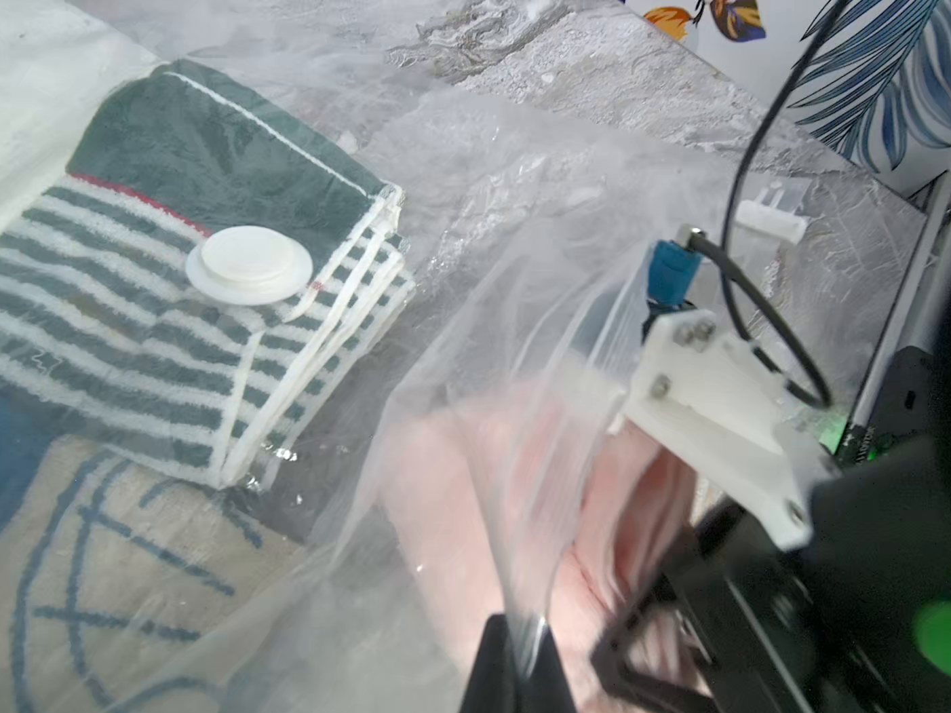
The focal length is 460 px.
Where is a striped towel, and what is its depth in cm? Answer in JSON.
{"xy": [162, 317], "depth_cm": 24.9}
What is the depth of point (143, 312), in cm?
24.9
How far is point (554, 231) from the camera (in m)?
0.331
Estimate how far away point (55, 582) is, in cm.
21.4
